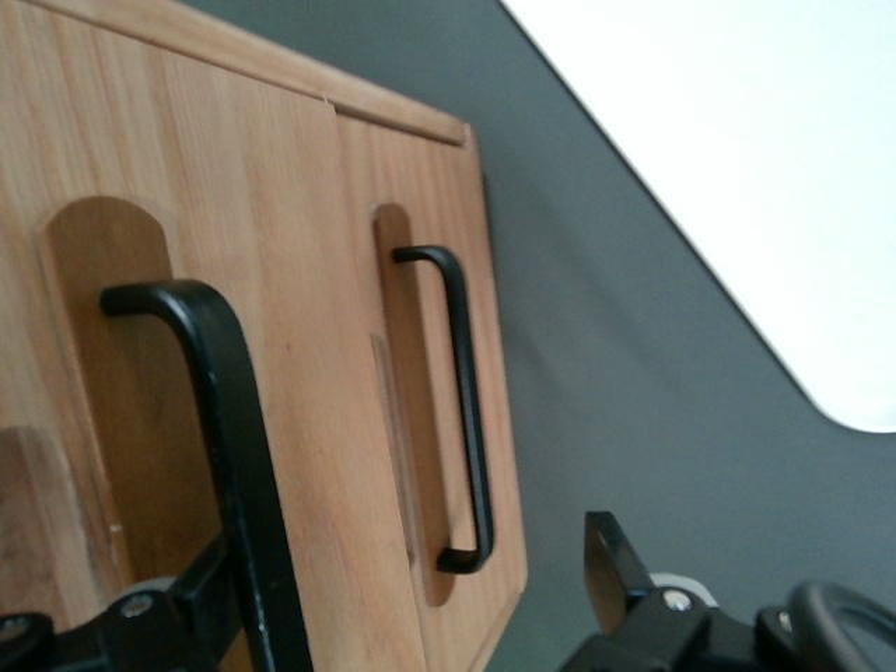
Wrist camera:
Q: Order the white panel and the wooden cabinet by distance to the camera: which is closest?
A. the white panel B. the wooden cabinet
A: B
